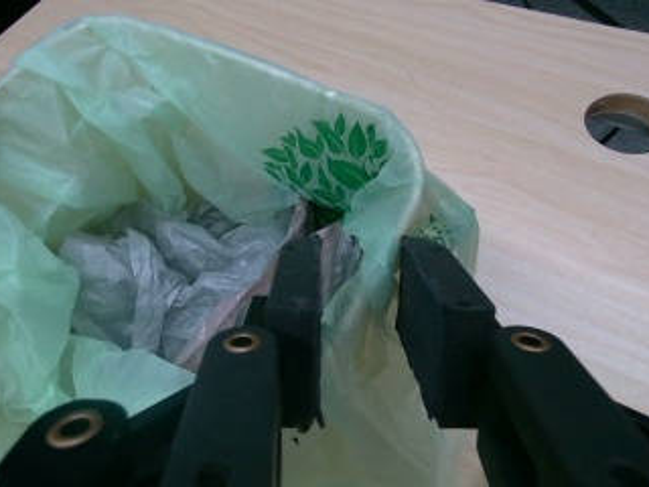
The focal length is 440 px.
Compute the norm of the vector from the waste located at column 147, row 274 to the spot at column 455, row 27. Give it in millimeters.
300 millimeters
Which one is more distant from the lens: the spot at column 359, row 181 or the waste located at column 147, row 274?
the waste located at column 147, row 274
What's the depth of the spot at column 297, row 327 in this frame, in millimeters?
74 millimeters
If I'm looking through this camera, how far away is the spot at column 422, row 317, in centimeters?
8.2 centimeters
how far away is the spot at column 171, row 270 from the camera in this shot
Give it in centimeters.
18.6 centimeters
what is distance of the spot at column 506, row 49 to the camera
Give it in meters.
0.322 meters
